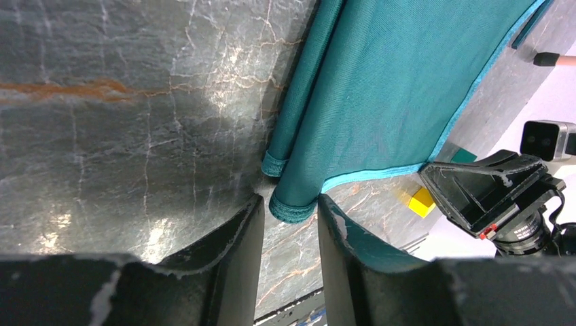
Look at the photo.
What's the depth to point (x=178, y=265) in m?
0.067 m
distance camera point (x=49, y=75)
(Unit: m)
0.066 m
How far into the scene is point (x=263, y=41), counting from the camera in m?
0.099 m
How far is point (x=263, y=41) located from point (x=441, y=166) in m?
0.257 m
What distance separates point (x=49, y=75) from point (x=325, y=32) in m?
0.086 m
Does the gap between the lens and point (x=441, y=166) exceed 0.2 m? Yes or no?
yes
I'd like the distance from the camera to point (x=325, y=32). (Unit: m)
0.111 m
